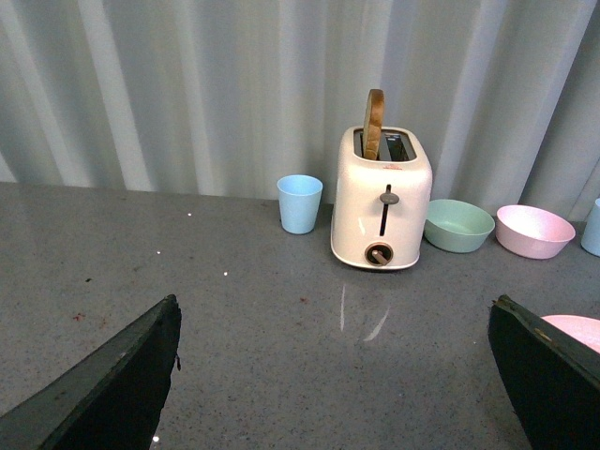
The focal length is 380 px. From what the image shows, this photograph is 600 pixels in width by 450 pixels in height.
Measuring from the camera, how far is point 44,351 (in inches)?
16.69

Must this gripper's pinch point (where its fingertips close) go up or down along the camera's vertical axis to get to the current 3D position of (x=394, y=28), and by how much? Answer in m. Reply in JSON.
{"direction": "up", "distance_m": 0.337}

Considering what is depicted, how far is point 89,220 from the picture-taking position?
26.49 inches

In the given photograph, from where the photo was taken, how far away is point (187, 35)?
23.39 inches

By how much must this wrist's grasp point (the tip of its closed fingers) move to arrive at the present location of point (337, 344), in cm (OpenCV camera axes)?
(3.6, 11.5, 34.4)

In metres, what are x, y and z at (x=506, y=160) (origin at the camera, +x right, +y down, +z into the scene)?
(0.364, -0.122, 0.652)

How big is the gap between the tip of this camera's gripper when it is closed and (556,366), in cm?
5.1

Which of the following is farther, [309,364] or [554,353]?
[309,364]

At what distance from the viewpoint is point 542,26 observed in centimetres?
54.7

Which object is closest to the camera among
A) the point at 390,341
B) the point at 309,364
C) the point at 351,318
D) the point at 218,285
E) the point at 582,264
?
the point at 309,364

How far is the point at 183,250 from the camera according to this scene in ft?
1.972

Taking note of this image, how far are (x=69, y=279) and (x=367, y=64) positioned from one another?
0.562m

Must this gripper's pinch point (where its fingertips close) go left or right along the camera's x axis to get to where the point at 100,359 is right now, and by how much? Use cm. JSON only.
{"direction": "left", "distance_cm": 4.8}

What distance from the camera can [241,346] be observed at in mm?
439

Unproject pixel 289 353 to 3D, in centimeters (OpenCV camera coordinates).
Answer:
(-1.2, 14.2, 43.1)

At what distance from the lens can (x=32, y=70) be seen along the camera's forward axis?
2.124ft

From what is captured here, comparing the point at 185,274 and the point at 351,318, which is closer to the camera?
the point at 351,318

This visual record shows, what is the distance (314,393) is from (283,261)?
0.769 ft

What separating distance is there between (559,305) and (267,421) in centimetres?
43.3

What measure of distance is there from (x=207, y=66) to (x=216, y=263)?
335mm

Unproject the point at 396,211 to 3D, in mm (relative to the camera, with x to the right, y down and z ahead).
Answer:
(129, -26, 501)

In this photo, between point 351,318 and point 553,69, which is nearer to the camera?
point 351,318

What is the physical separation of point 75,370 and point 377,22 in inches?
24.70

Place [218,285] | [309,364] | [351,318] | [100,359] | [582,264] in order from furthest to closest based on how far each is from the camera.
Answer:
[582,264] > [218,285] > [351,318] > [309,364] > [100,359]

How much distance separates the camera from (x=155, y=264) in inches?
22.34

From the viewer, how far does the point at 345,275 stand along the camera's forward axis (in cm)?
56.0

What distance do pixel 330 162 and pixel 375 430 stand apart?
49.3cm
